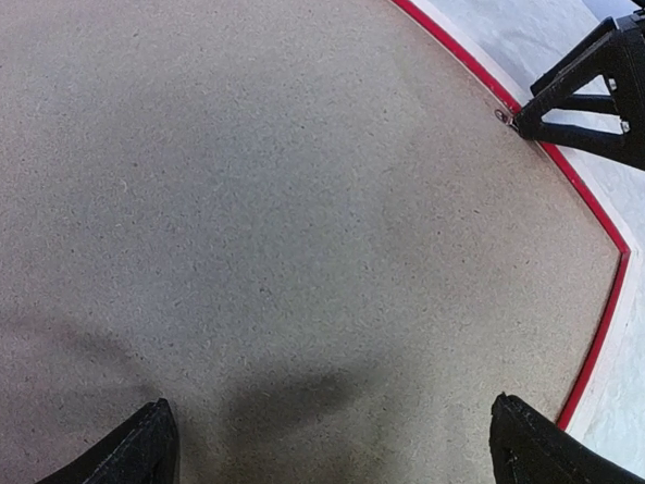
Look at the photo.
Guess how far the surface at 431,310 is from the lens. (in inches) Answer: 5.5
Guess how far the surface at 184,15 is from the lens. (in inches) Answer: 6.0
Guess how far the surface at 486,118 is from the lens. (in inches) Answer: 7.3
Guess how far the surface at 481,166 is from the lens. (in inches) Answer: 6.8
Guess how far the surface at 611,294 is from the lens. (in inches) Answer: 6.9
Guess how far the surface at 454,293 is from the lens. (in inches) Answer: 5.7
